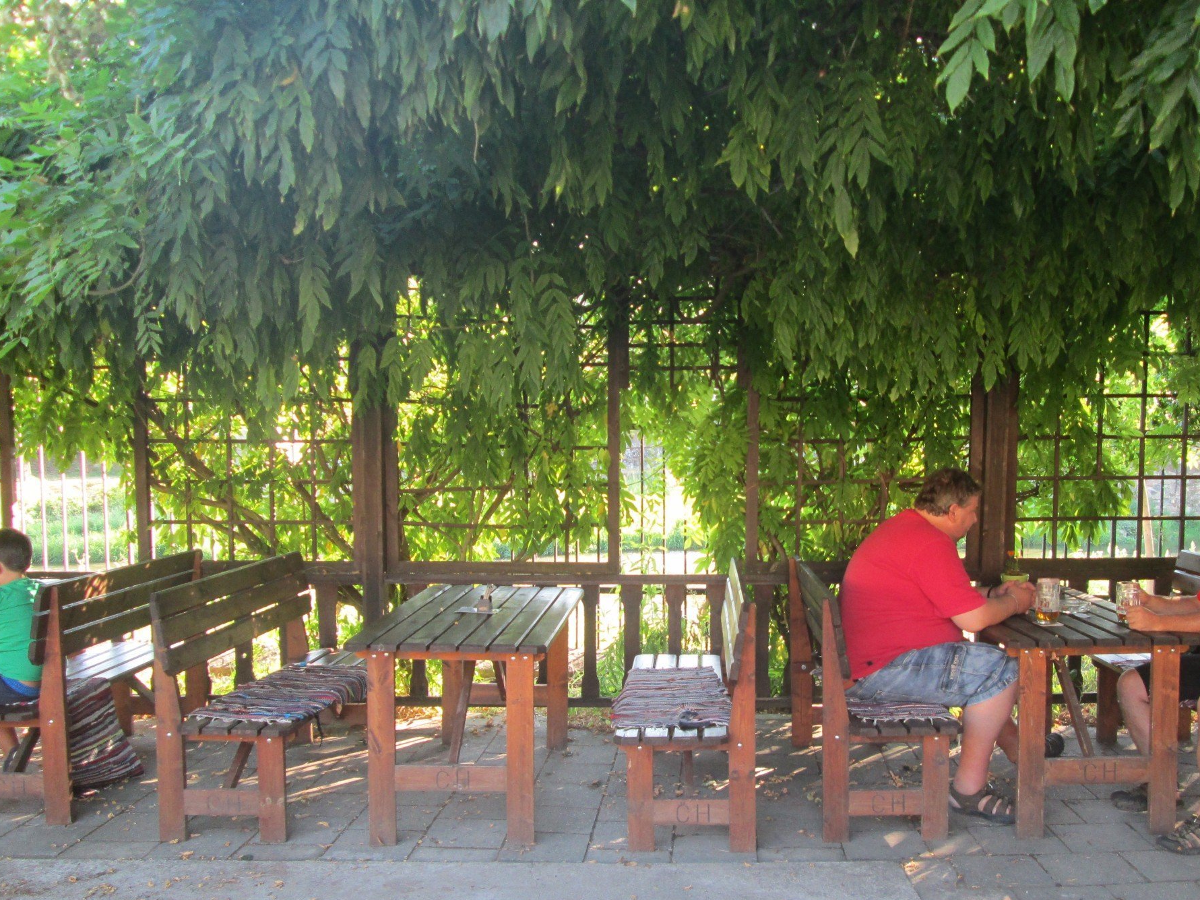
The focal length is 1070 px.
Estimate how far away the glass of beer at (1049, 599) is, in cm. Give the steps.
Endpoints: (1047, 577), (1047, 626)
Physical size ≈ 21.4 cm
Size in the image = 626 - 577 = 49 px
Distance = focal length * physical size / size in the image = 1070 * 21.4 / 49 = 467.3 cm
